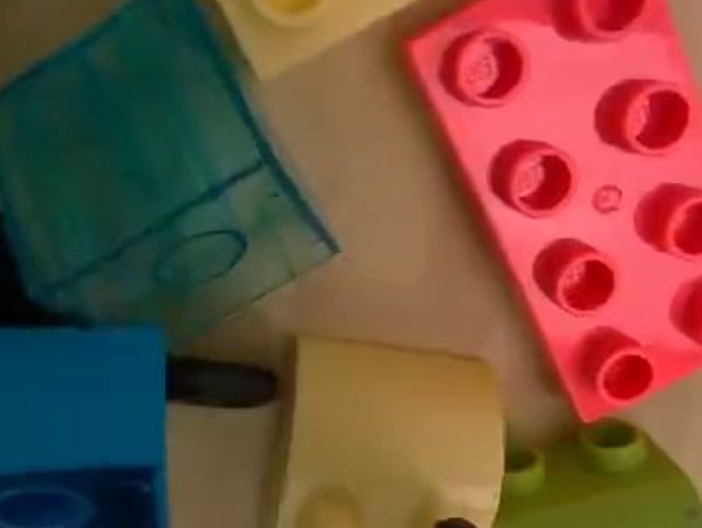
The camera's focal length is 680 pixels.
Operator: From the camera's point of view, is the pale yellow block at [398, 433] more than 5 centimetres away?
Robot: yes
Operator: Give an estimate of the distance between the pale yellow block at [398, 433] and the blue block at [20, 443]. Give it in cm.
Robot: ~5.0 centimetres
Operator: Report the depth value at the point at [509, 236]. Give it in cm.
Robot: ~9.8 centimetres
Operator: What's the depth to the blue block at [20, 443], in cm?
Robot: ~7.5 centimetres
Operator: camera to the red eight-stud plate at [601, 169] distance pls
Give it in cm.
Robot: ~9.6 centimetres
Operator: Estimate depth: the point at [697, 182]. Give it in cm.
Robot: ~9.8 centimetres
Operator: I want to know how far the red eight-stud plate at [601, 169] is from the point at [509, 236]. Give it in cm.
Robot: ~1.5 centimetres
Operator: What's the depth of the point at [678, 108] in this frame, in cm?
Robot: ~9.3 centimetres
